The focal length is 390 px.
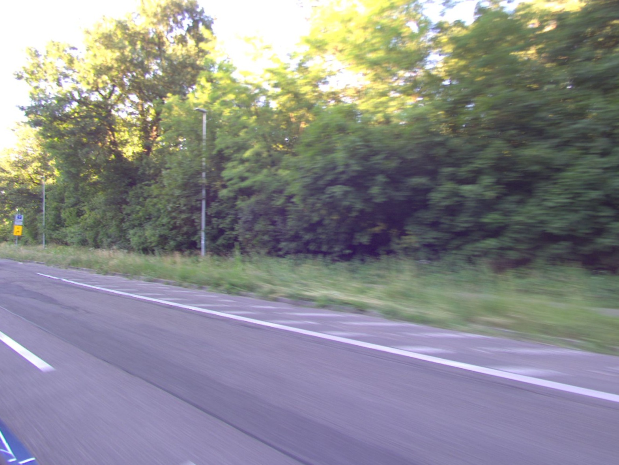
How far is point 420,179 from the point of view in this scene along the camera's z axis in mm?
12582

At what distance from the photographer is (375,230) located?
50.3ft

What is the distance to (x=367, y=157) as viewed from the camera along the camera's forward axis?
14258 millimetres

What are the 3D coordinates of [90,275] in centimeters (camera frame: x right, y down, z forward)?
(-1036, 198, 1854)

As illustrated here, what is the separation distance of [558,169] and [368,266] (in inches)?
271

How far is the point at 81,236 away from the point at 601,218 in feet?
132

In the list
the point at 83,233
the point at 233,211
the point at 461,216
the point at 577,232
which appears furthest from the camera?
the point at 83,233

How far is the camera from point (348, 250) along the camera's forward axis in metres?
17.3

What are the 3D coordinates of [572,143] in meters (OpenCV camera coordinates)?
(7.63, -2.52, 11.45)

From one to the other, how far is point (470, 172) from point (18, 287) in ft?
49.2

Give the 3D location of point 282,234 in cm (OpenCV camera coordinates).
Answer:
(-131, 10, 1893)

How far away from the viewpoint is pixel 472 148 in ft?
41.4

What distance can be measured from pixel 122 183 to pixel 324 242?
20568 mm

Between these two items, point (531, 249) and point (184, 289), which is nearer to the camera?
point (531, 249)

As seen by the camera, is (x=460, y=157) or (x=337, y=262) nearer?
(x=460, y=157)

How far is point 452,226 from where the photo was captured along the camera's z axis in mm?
12717

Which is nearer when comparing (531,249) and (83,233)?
(531,249)

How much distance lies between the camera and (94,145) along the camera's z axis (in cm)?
2819

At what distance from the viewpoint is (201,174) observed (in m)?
22.4

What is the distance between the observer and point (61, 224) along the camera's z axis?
149 feet

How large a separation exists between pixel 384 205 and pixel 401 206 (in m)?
0.61

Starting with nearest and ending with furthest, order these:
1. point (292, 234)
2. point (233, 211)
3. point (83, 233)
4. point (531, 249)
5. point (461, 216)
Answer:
1. point (531, 249)
2. point (461, 216)
3. point (292, 234)
4. point (233, 211)
5. point (83, 233)

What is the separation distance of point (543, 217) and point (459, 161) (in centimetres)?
303
